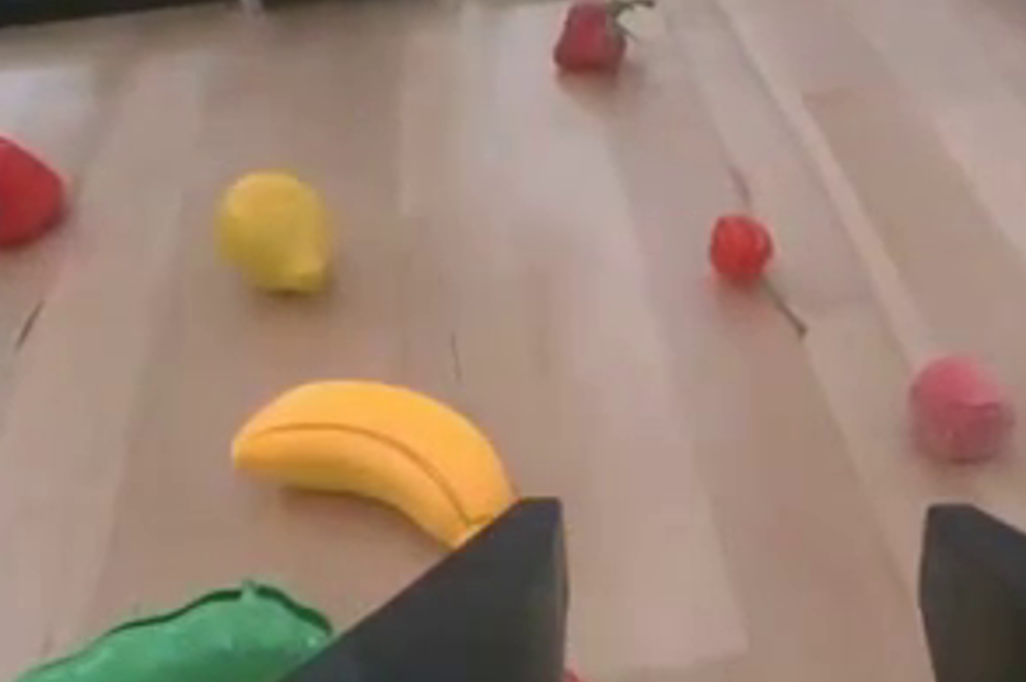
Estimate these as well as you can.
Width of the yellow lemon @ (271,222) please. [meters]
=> The yellow lemon @ (271,222): about 0.041 meters.
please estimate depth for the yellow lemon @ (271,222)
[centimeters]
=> I'd estimate 42.3 centimeters.
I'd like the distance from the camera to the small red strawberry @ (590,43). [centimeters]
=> Close to 55.6 centimeters.
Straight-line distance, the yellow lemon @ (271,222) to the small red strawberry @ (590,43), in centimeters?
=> Just about 20.6 centimeters.
